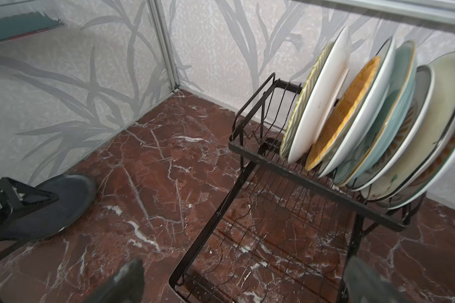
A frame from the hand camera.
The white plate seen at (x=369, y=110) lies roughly 7.8 in from the fingertips.
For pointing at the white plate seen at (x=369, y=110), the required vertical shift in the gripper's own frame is up.
